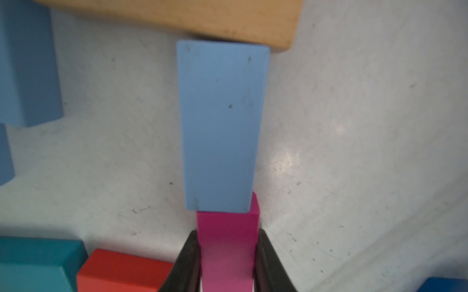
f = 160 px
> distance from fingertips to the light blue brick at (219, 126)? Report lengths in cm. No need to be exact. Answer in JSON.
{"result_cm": 7}
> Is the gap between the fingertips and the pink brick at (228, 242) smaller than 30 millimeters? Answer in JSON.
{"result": true}
